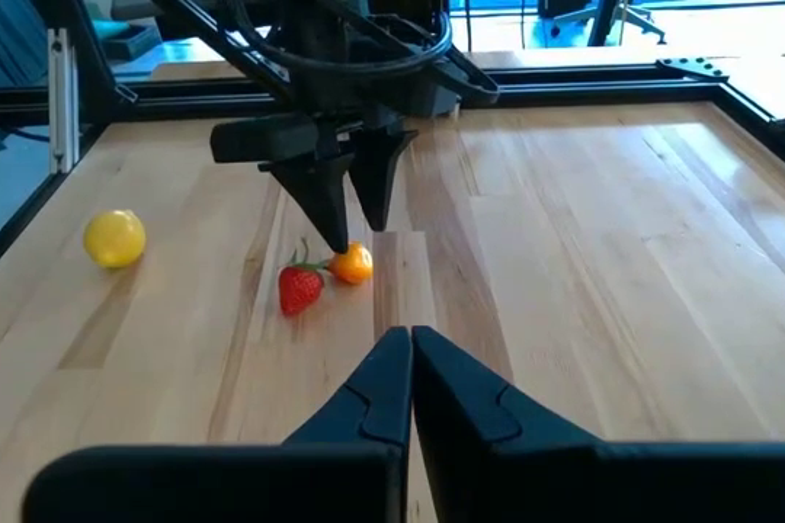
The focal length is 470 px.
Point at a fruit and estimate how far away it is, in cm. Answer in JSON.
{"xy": [115, 231], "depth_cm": 36.1}
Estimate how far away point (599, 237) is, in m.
0.39
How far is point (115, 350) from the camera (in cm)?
32.0
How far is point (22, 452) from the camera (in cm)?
26.9
